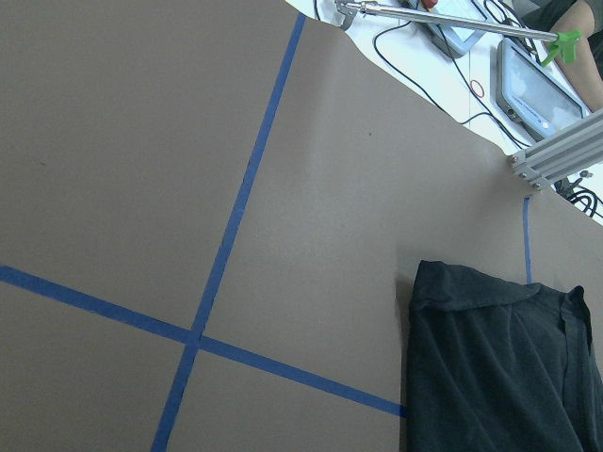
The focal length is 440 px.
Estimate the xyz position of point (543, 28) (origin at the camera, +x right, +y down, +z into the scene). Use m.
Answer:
(0.776, -0.644, 1.404)

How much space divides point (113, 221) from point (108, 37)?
167mm

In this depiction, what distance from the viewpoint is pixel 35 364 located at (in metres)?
0.265

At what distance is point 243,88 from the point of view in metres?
0.429

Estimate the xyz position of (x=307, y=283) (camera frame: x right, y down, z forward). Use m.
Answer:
(0.005, 0.049, 0.389)

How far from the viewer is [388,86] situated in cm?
55.7

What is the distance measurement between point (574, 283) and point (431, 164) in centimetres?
29.1

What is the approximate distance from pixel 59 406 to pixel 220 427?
10.5 cm

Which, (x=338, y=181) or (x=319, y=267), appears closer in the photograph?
(x=319, y=267)

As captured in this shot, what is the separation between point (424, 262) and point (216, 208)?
22.2 centimetres

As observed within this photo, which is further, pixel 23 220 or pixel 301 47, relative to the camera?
pixel 301 47

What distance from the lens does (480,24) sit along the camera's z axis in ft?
2.896

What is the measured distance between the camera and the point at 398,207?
1.596 ft

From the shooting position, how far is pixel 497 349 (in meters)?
0.468

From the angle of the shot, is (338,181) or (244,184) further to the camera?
(338,181)

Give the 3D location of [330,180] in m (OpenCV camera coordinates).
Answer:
(0.029, -0.049, 0.447)

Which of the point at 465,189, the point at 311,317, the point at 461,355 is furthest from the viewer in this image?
the point at 465,189

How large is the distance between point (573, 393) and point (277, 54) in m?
0.530

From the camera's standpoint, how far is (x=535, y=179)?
63.8 cm

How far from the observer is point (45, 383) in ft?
0.867

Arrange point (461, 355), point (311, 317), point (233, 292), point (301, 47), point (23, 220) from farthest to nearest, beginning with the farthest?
1. point (301, 47)
2. point (461, 355)
3. point (311, 317)
4. point (233, 292)
5. point (23, 220)

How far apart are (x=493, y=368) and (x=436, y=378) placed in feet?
0.266

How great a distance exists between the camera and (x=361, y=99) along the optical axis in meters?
0.518
